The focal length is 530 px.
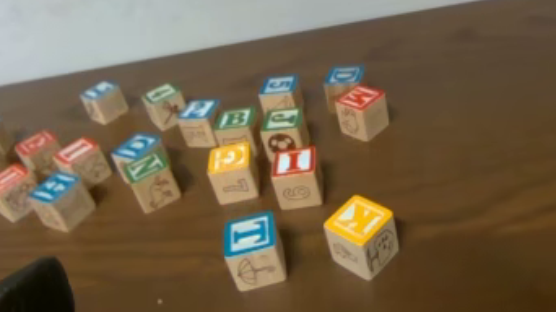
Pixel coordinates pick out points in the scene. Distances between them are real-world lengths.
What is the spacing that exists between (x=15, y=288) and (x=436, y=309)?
0.237 meters

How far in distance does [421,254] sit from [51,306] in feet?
0.823

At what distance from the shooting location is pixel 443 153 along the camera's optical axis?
0.377 metres

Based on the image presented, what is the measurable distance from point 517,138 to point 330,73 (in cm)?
16.1

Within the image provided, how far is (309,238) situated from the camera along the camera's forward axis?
34.6 centimetres

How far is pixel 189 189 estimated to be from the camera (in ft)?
1.379

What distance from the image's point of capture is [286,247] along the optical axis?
344 mm

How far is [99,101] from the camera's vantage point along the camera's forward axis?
528 millimetres

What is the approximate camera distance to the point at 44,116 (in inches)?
23.30

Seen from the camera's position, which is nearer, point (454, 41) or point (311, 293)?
point (311, 293)

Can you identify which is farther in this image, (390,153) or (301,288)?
(390,153)

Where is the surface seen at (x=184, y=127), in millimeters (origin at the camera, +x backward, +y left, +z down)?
(-454, 77, -25)

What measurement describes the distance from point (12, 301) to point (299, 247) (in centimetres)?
26.4

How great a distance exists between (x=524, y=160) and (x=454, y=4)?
11.25 inches

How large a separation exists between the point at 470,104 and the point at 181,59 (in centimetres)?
35.6

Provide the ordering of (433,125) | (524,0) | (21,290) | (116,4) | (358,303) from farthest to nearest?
(116,4)
(524,0)
(433,125)
(358,303)
(21,290)

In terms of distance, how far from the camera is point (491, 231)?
0.310m

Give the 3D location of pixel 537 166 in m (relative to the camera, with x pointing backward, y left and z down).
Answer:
(-0.342, -0.174, 0.007)

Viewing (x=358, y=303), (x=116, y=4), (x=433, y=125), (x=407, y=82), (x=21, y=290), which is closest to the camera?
(x=21, y=290)

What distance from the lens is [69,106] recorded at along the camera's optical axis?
1.971ft

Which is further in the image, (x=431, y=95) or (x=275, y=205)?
(x=431, y=95)

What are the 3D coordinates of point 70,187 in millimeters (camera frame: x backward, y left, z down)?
(-407, 151, 22)

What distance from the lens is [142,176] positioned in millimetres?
396
